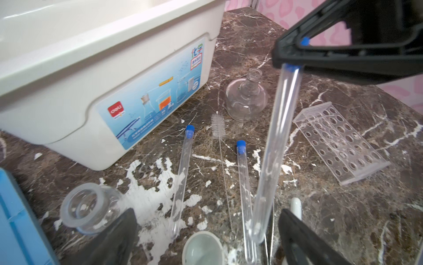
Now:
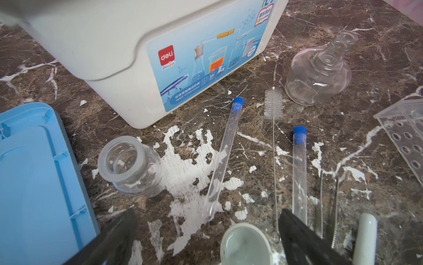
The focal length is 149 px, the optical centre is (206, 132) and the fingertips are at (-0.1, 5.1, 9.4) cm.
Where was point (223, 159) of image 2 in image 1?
[183, 180]
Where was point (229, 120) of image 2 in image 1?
[183, 145]
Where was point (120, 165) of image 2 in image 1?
[83, 209]
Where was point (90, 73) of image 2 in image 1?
[46, 139]
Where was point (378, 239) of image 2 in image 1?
[305, 215]
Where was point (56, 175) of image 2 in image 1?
[14, 237]
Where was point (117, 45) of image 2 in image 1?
[69, 114]
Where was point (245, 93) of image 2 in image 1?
[196, 119]
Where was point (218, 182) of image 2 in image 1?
[180, 202]
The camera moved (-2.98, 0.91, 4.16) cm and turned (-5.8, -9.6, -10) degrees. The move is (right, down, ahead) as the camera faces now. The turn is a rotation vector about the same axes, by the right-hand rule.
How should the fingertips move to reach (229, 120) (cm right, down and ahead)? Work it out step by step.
Match in image 1: (183, 145)
Lens distortion: small
Corrected for the turn = (183, 145) rotated by (5.8, 9.6, 10) degrees = (208, 128)
Parallax in x = 208 - 229 = -21 px
Pixels from centre = 208 - 206 = 2 px
Depth = (focal length · move right - pixels from centre · move ahead) / parallax = (149 · (-2.98) - 2 · 4.16) / (-21) = (-444.02 - 8.32) / (-21) = -452.34 / (-21) = 21.5 cm
Right of the camera = (x - centre x) · depth / focal length = (229 - 206) · 21.5 / 149 = 3.3 cm
Down from the camera = (y - centre y) · depth / focal length = (120 - 132) · 21.5 / 149 = -1.7 cm
Offset = (right, down, depth) - fingertips = (3.3, -1.7, 21.5) - (-0.1, 5.1, 9.4) = (3.4, -6.8, 12.1) cm
Between the fingers? no
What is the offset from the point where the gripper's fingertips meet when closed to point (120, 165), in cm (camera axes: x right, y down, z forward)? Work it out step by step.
Match in image 1: (83, 209)
Lens distortion: small
Corrected for the turn = (83, 209) rotated by (5.8, 9.6, 10) degrees = (115, 167)
Parallax in x = 115 - 120 = -5 px, too small to triangulate
Depth ≈ 12.5 cm
Right of the camera ≈ -7.2 cm
Down from the camera ≈ 2.6 cm
Offset = (right, down, depth) - fingertips = (-7.2, 2.6, 12.5) - (-0.1, 5.1, 9.4) = (-7.1, -2.5, 3.1) cm
Between the fingers? no
